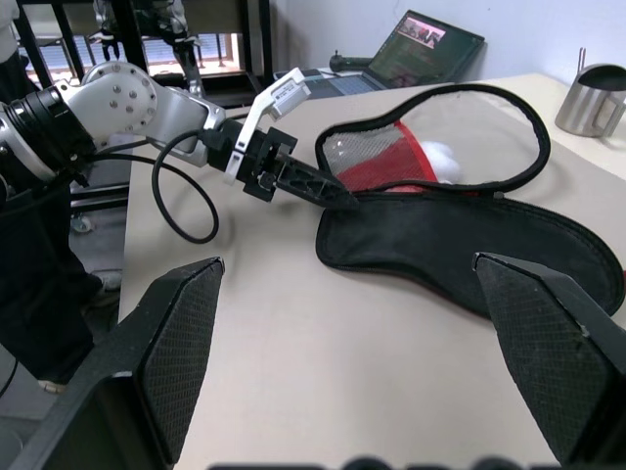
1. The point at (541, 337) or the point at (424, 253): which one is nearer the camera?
point at (541, 337)
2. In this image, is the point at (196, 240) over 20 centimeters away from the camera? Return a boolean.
True
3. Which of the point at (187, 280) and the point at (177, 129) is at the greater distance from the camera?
point at (177, 129)
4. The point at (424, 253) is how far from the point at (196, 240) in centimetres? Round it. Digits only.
21
